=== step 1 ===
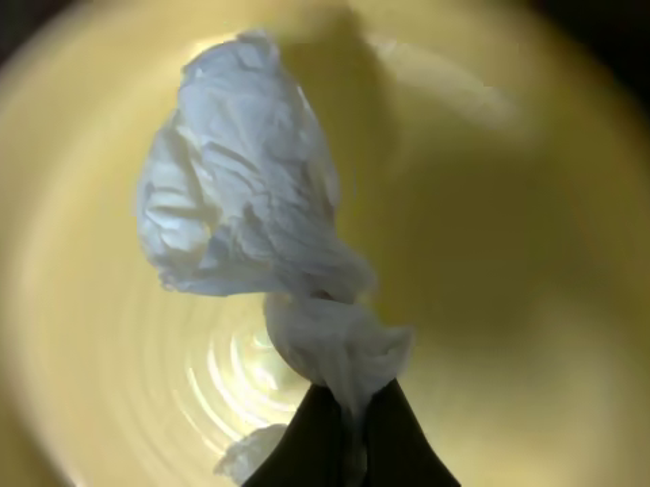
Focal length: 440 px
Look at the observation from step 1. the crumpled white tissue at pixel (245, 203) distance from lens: 104 mm
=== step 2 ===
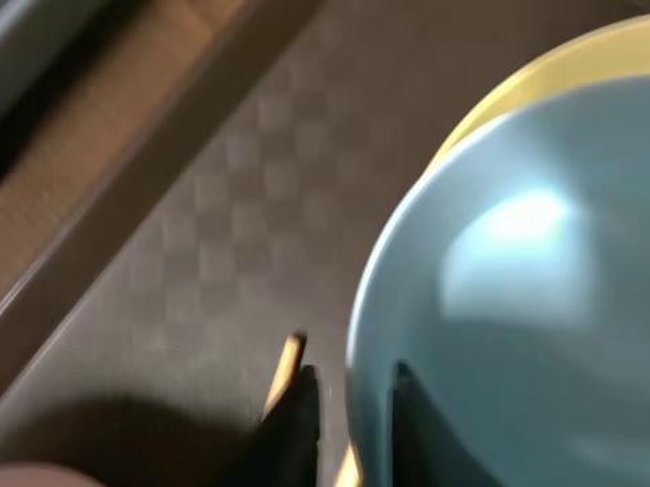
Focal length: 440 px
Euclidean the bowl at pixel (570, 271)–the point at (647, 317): 24 mm
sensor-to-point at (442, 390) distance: 114 mm
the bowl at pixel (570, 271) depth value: 116 mm
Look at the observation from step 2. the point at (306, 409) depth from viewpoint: 75 mm
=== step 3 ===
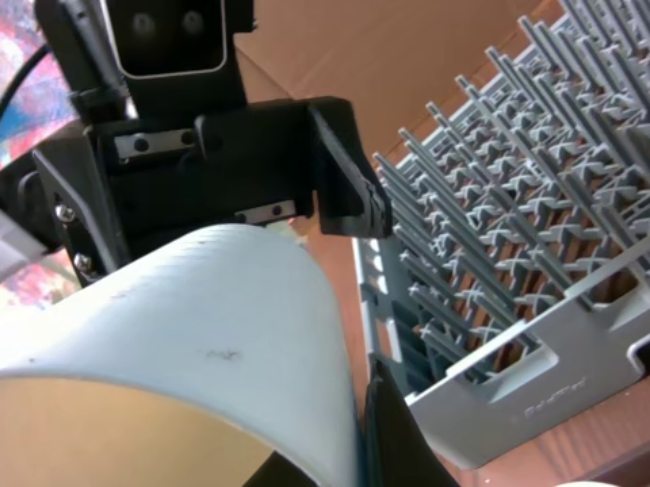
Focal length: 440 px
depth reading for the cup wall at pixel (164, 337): 67 mm
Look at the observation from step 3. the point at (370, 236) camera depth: 156 mm
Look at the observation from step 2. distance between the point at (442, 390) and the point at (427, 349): 13 mm
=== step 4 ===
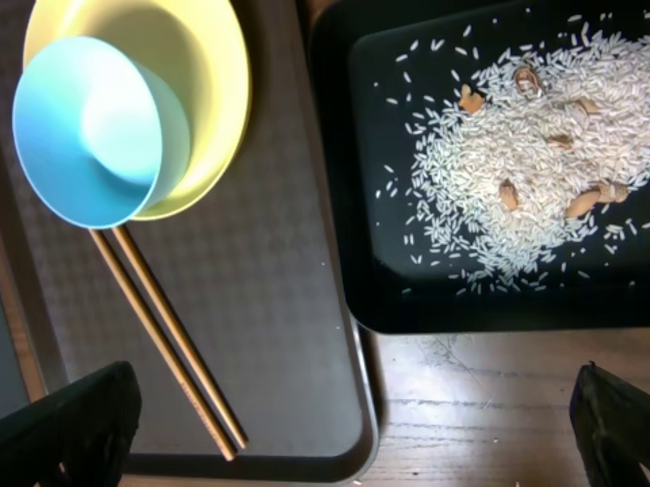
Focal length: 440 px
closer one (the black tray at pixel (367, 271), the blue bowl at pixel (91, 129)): the black tray
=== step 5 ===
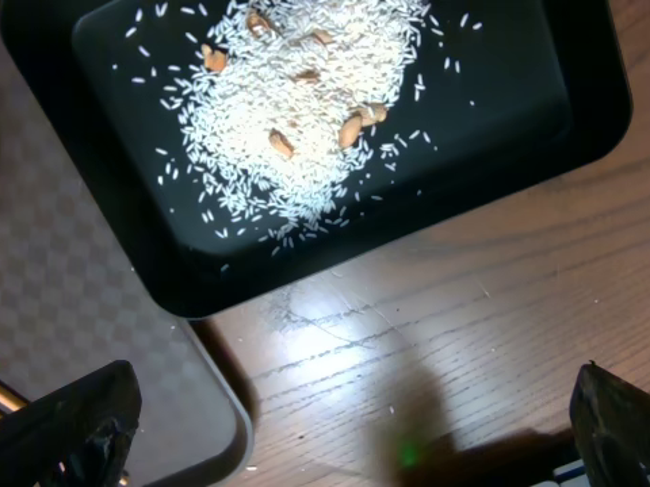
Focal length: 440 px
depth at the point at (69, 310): 299 mm
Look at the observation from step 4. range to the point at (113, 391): 86 mm
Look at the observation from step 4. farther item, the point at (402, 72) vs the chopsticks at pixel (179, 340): the chopsticks at pixel (179, 340)
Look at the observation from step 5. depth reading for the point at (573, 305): 283 mm
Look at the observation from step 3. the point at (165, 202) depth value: 194 mm
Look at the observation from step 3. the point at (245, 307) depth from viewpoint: 86 mm
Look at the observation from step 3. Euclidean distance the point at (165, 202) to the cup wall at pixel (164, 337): 139 mm
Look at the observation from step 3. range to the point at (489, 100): 604 mm
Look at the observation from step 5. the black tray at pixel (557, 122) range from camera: 250 mm
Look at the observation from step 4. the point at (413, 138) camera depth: 268 mm
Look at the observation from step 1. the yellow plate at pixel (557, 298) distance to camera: 112 mm
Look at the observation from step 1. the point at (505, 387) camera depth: 114 mm
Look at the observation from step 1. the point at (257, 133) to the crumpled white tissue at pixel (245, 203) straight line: 17 mm
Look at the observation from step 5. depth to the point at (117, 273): 291 mm
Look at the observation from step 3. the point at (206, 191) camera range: 198 mm
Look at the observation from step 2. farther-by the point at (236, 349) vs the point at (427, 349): 34 mm
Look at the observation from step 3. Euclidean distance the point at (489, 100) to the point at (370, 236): 535 mm
